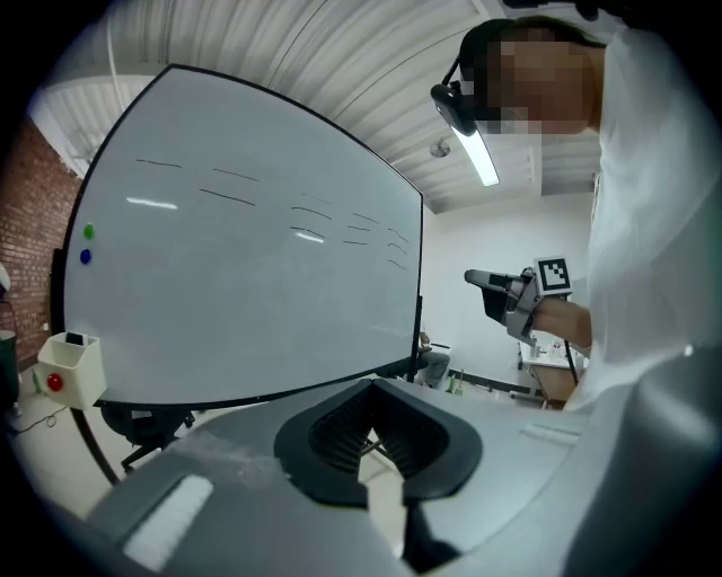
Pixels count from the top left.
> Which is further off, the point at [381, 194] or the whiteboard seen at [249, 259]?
The point at [381, 194].
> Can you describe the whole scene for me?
A large whiteboard with a few short dark lines, round magnets and a cream holder fills much of a room with a white ribbed ceiling and a brick wall on the left. On the right, a person in a white top and dark cap, their face blurred out, has a gripper device with a black-and-white square marker on one hand. The black jaws of the camera's own gripper are in the foreground.
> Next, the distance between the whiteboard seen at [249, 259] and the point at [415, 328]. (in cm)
74.3 centimetres.
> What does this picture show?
A fisheye view from a gripper shows a large whiteboard with short dark lines on it and a person in a white top wearing a gripper device on one hand.
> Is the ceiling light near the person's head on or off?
It's on.
